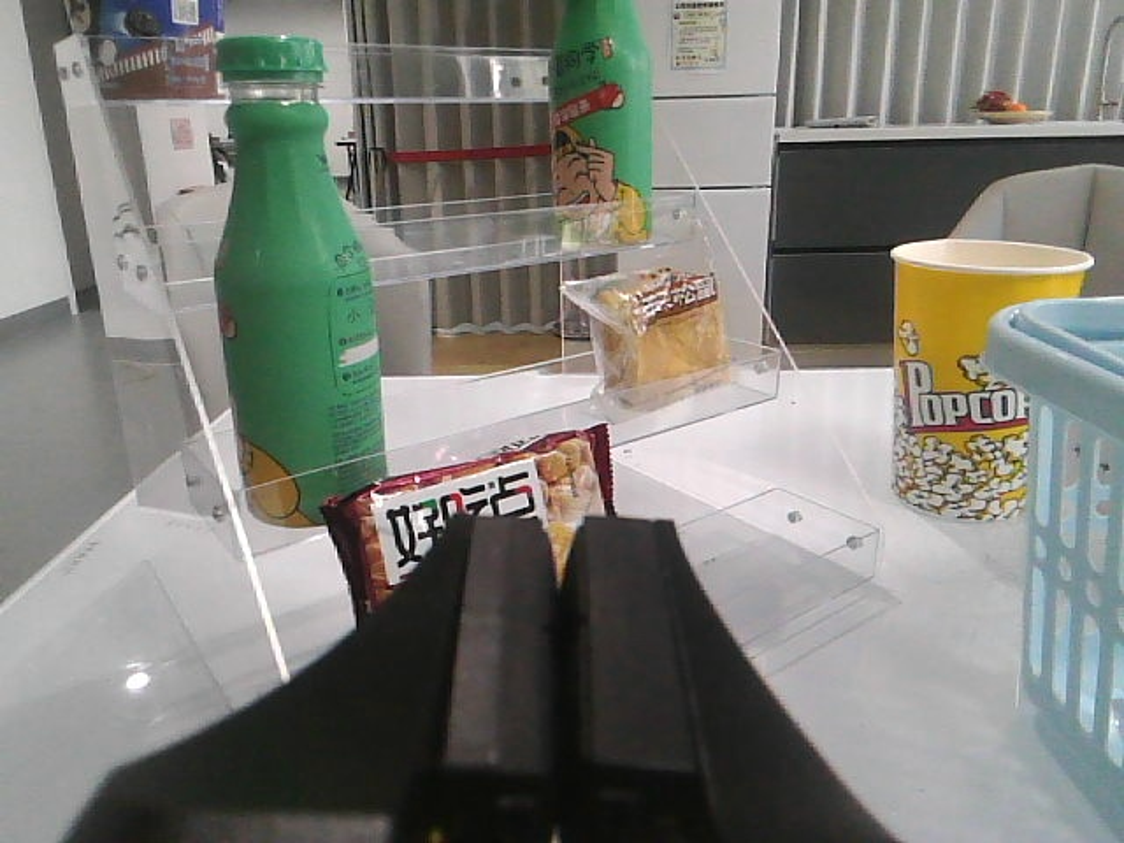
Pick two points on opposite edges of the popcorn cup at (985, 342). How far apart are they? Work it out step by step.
Physical size ≈ 19.6 cm
Endpoints: (973, 518), (993, 241)
Apparent size = √((993 - 973)² + (518 - 241)²) = 278 px
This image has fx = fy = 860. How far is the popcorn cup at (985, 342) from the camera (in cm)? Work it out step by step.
Distance from the camera = focal length · physical size / apparent size = 860 · 19.6 / 278 = 60.6 cm
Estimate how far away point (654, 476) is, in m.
0.682
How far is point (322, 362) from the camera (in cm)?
36.5
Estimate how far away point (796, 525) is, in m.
0.591
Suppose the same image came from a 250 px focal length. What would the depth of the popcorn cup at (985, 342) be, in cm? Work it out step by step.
Distance from the camera = focal length · physical size / apparent size = 250 · 19.6 / 278 = 17.6 cm
